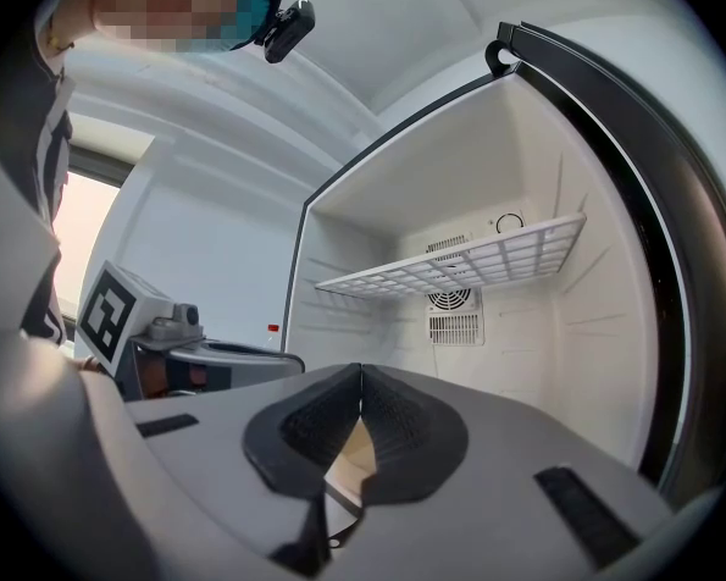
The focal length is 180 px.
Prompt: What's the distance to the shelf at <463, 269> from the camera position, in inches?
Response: The depth is 7.9 inches.

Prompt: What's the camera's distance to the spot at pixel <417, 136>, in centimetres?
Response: Around 17.9 centimetres.

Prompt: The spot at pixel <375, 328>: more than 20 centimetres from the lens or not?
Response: yes

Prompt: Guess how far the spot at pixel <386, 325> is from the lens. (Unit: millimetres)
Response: Looks like 411 millimetres.

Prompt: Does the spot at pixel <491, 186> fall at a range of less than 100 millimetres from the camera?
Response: no

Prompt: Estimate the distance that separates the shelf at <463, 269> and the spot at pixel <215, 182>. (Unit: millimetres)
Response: ~1016 millimetres

